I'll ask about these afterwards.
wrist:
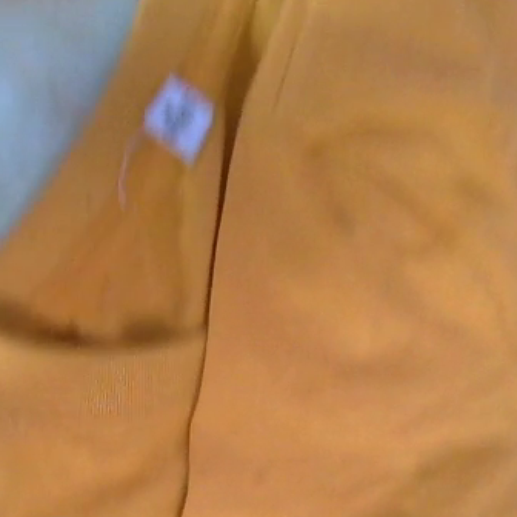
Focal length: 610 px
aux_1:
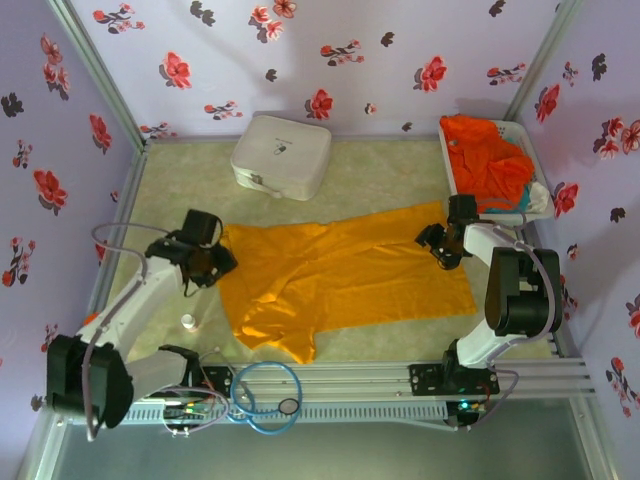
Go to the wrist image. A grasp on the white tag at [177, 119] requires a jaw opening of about 2cm.
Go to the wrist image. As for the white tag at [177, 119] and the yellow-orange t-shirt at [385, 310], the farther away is the yellow-orange t-shirt.
